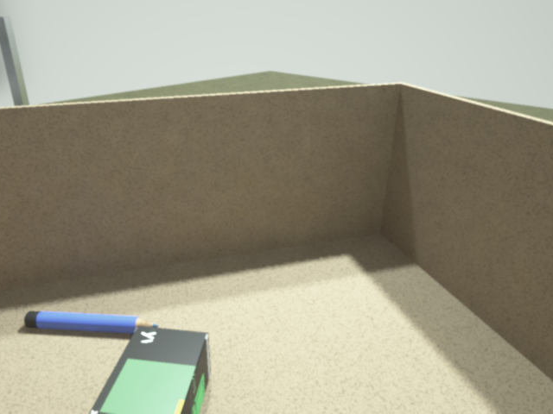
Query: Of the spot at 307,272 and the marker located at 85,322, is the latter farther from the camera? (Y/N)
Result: N
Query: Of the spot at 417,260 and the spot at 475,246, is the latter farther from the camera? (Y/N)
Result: N
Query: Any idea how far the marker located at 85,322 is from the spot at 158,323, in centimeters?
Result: 5.8 cm
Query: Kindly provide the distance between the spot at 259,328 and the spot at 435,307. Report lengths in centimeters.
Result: About 15.5 cm, straight-line.
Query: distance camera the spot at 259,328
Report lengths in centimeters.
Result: Depth: 35.3 cm.
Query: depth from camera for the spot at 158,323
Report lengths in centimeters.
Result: Looks like 35.2 cm.
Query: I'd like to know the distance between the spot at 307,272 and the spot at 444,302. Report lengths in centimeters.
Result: 12.4 cm
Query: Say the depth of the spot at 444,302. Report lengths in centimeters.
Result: Roughly 39.3 cm from the viewpoint.
